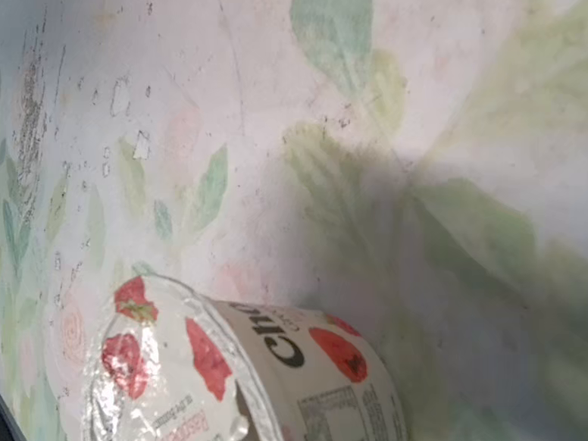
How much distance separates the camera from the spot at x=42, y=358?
The depth is 35cm.
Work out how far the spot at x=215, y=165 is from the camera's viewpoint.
The depth is 20cm.
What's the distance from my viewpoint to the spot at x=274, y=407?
9cm from the camera.
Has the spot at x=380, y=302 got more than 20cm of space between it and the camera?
No
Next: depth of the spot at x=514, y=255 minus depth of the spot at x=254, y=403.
I'd say 2cm.
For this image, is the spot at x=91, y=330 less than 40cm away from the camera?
Yes
